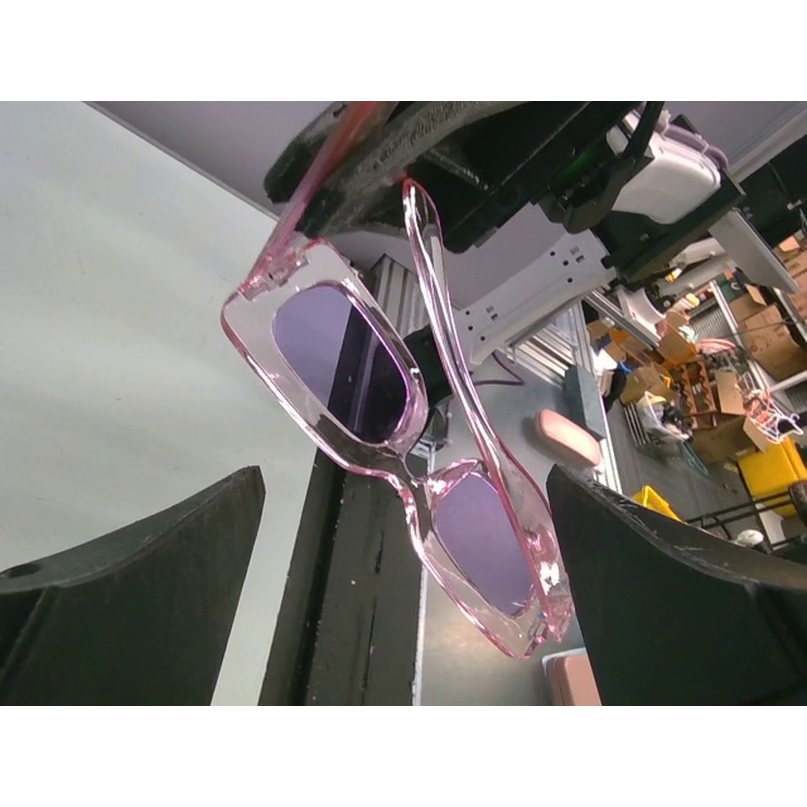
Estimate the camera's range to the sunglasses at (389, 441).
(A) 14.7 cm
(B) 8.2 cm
A
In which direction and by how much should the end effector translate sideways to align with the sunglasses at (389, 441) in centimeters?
left by 0.3 cm
